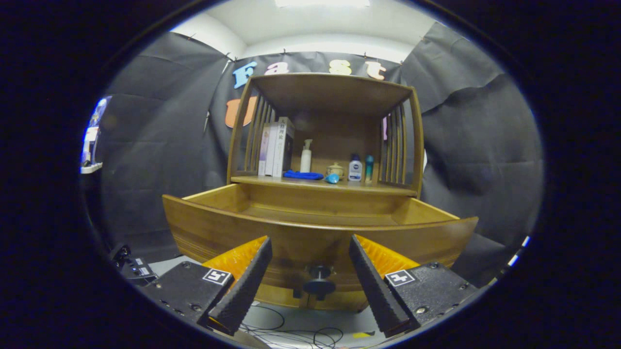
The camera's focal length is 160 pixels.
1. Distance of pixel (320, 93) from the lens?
about 0.52 m
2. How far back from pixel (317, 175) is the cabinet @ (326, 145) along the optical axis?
about 0.12 m
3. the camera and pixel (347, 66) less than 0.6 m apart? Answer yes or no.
no
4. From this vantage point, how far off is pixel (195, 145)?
about 0.96 m
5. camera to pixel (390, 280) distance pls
about 0.06 m
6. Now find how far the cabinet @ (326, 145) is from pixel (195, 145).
about 1.05 m
